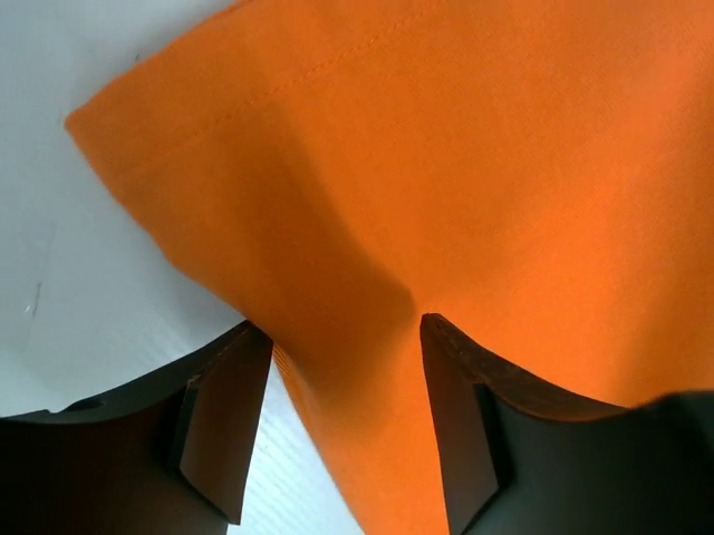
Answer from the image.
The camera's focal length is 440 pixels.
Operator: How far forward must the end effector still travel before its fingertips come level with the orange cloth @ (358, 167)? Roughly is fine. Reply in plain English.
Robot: Depth-wise, along the approach, the orange cloth @ (358, 167) lies in front of the fingers by 0.03 m.
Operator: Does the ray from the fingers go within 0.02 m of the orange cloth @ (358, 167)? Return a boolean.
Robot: False
